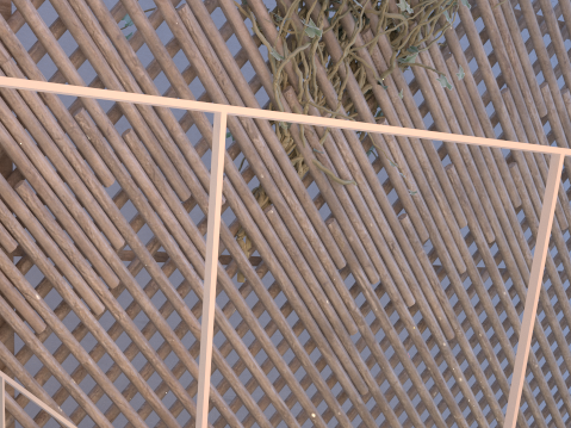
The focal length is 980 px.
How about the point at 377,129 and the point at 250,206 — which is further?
the point at 250,206

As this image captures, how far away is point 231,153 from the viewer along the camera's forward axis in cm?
308

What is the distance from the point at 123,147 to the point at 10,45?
1.19ft

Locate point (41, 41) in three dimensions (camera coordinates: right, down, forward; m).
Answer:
(-0.59, -0.39, 2.65)

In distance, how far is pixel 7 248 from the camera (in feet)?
8.43

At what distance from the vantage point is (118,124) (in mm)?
4393

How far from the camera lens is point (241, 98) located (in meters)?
3.05

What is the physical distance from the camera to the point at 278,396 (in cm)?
314

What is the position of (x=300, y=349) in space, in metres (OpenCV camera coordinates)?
(0.06, 0.39, 3.19)

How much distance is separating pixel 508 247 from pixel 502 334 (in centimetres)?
29

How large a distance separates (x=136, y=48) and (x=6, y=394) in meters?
0.93

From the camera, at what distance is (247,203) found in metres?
3.05

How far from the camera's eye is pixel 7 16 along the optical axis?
268 centimetres

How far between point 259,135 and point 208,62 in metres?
0.24

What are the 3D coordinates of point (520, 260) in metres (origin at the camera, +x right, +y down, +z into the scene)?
(0.83, 0.17, 3.83)

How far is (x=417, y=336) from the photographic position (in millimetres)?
3519

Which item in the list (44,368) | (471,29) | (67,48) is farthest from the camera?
(67,48)

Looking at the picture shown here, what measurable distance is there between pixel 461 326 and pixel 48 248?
1.70 meters

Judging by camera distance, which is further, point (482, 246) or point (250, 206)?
point (482, 246)

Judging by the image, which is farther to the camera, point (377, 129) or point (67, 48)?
point (67, 48)

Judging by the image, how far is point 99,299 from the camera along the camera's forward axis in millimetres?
2823

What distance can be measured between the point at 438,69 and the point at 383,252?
1.78ft

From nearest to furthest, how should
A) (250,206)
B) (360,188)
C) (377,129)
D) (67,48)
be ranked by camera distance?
(377,129)
(250,206)
(360,188)
(67,48)
